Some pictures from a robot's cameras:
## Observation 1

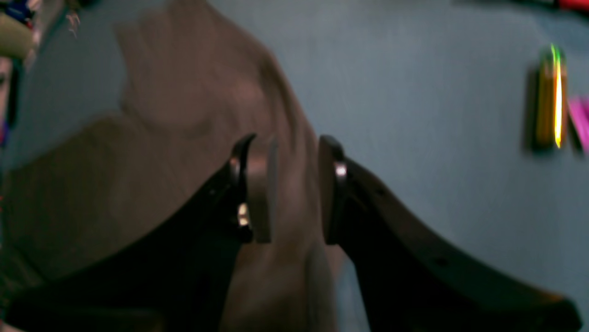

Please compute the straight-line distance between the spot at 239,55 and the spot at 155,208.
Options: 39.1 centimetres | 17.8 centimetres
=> 17.8 centimetres
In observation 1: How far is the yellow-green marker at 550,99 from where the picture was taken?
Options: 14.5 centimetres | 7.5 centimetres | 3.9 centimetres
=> 14.5 centimetres
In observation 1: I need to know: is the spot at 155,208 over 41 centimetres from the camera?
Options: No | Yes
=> No
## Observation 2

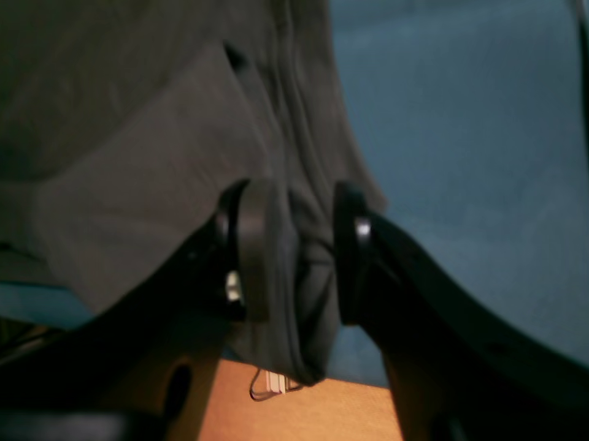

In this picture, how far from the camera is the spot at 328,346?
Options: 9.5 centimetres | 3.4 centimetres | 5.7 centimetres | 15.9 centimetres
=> 15.9 centimetres
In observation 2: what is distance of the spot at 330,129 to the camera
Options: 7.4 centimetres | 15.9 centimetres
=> 15.9 centimetres
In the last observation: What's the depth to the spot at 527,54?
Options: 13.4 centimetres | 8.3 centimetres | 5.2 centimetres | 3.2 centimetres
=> 13.4 centimetres
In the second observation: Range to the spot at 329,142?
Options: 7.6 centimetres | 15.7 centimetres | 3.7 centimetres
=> 15.7 centimetres
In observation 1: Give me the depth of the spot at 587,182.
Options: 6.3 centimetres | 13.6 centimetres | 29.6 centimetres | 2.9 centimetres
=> 13.6 centimetres
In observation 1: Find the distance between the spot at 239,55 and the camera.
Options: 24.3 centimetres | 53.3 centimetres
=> 24.3 centimetres
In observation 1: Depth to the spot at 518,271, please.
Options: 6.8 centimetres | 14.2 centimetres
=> 14.2 centimetres
